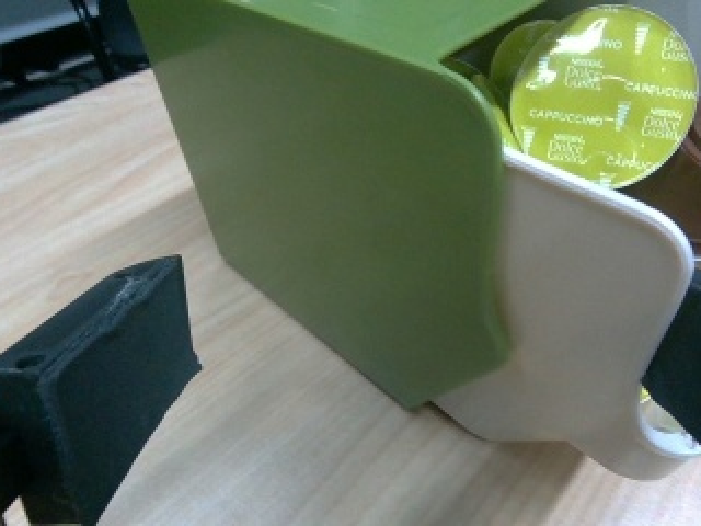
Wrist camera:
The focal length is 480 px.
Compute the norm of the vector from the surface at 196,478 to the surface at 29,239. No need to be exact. approx. 17 centimetres
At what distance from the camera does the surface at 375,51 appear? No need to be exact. approx. 9 centimetres
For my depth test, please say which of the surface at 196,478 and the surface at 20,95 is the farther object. the surface at 20,95
